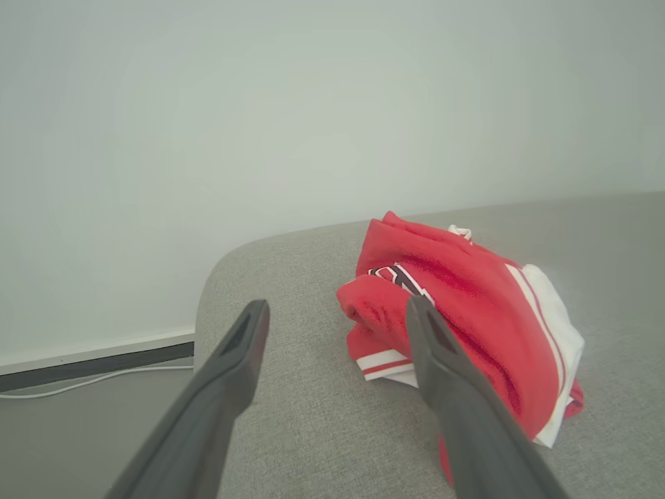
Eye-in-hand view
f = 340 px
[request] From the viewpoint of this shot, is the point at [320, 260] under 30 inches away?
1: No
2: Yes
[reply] 2
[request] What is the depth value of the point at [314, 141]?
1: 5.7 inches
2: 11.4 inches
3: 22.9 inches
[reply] 3
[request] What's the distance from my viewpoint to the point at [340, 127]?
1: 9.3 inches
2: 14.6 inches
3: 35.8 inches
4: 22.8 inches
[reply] 4
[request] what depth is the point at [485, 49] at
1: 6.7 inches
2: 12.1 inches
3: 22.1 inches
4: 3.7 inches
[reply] 3
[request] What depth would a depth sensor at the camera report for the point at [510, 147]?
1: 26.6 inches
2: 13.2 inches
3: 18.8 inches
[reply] 1
